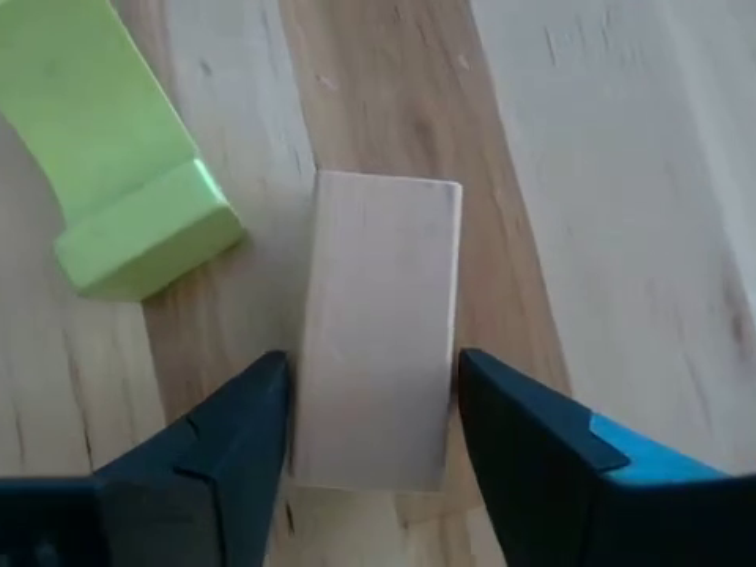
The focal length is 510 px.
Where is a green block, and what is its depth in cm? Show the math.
Location: (44, 52)
Edge pixels: (30, 149), (155, 79)
Apparent size = √((155 - 30)² + (149 - 79)²) = 143 px
Real size ≈ 2.7 cm
Distance from the camera = focal length · real size / apparent size = 510 · 2.7 / 143 = 9.6 cm
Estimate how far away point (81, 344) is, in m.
0.106
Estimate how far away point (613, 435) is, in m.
0.068
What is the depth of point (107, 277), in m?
0.085
